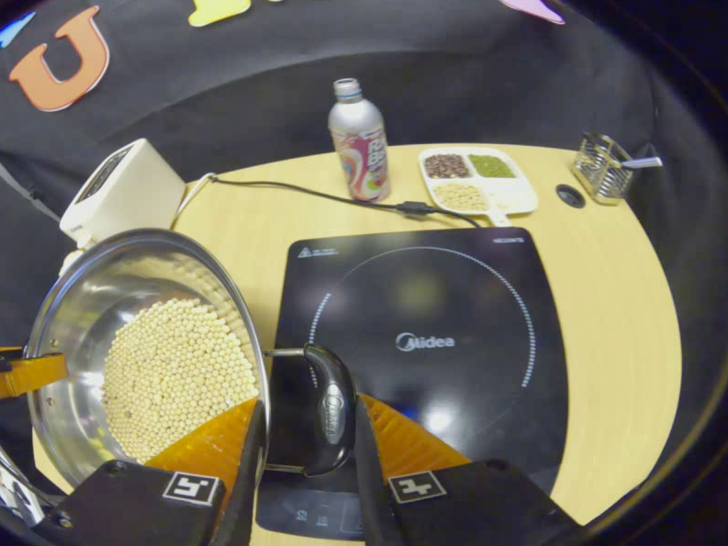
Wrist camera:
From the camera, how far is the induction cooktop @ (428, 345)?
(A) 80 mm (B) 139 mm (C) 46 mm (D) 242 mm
D
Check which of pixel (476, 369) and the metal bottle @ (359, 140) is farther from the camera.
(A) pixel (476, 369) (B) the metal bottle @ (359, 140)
B
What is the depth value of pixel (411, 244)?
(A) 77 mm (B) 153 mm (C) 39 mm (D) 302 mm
D
